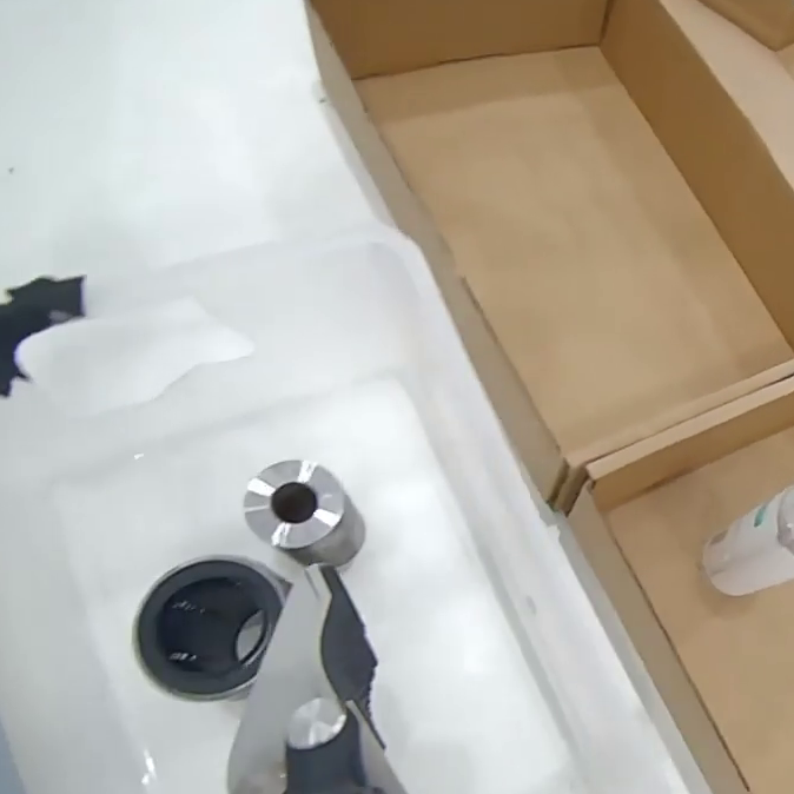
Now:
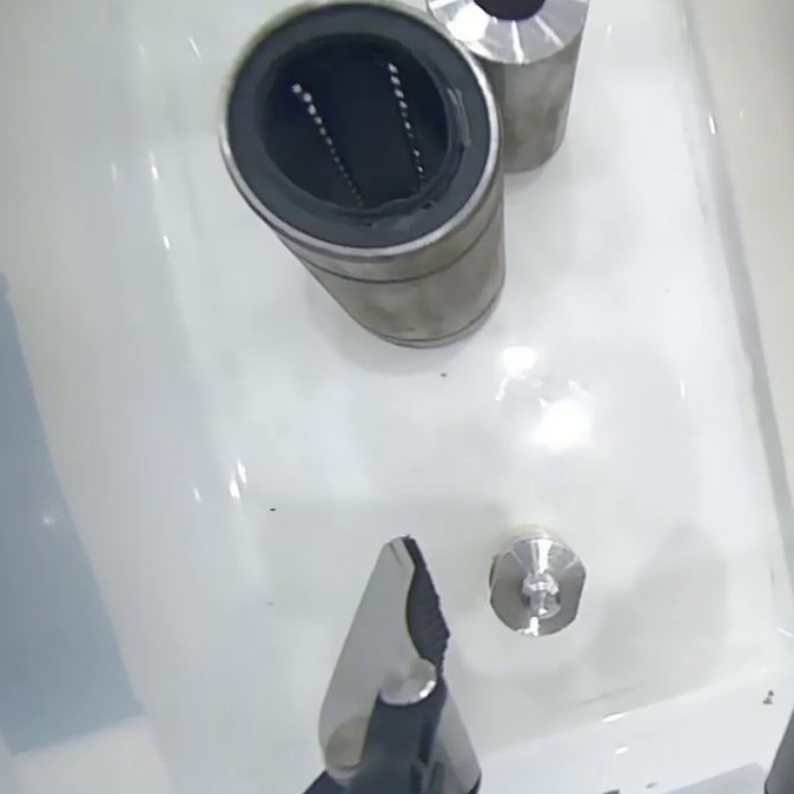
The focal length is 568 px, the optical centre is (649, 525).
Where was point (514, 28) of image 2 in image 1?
[304, 526]
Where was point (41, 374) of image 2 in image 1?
[28, 776]
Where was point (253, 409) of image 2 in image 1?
[173, 768]
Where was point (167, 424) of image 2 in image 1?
[115, 792]
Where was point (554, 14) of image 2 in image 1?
[326, 507]
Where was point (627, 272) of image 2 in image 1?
[422, 609]
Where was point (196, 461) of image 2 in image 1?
out of view
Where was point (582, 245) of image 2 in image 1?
[388, 600]
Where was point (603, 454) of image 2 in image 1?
[424, 735]
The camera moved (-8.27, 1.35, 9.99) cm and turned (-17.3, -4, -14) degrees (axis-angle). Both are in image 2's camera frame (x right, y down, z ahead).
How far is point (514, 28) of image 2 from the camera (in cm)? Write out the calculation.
Same point in image 1: (304, 526)
Lens distortion: too large to triangulate
Depth ≈ 12.5 cm
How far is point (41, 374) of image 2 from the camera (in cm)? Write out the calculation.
Same point in image 1: (28, 776)
Lens distortion: too large to triangulate
Depth ≈ 15.0 cm
